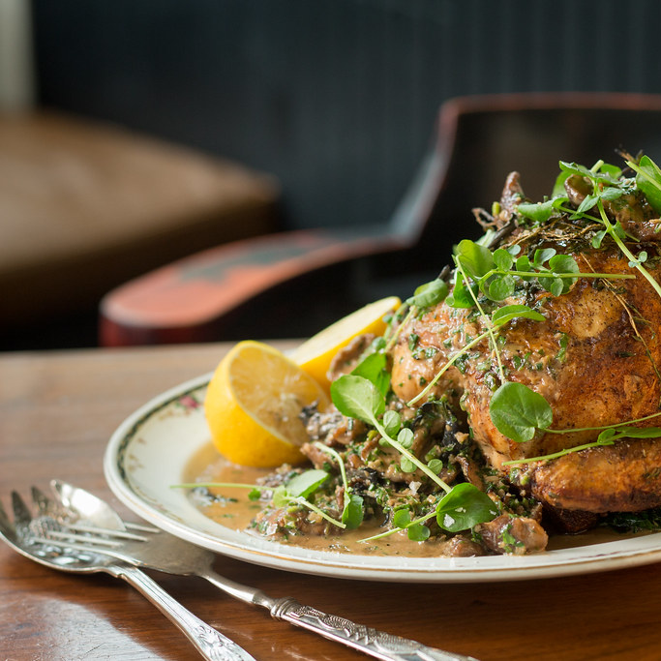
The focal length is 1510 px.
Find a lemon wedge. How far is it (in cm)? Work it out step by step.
Location: (259, 405)
Opposite edges: (257, 342), (260, 466)
Size in pixels = √((260 - 257)² + (466 - 342)²) = 124 px
Physical size ≈ 5.3 cm
Depth = focal length · physical size / size in pixels = 1510 · 5.3 / 124 = 64.5 cm
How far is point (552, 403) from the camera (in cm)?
53.7
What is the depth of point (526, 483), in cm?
54.2
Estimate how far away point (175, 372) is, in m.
0.80
